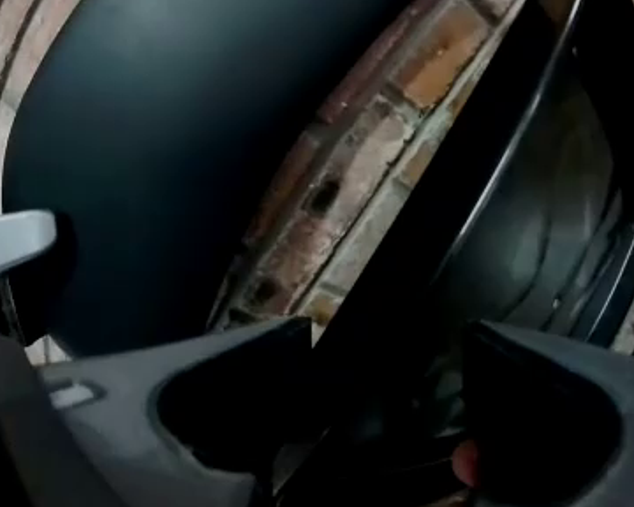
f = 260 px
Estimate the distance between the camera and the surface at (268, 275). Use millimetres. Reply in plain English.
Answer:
From the viewpoint of this photo, the surface at (268, 275) is 250mm away.
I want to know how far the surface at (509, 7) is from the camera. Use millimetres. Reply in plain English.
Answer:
The camera is separated from the surface at (509, 7) by 136mm.
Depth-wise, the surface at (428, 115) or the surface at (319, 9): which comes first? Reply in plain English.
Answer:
Between the surface at (428, 115) and the surface at (319, 9), the lens is nearest to the surface at (319, 9).
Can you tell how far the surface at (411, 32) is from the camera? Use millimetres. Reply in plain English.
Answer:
The scene depth at the surface at (411, 32) is 154mm.
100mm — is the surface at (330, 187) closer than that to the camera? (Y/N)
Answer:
N
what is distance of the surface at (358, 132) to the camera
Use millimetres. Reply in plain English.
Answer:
Measured from the camera, the surface at (358, 132) is 194mm away.
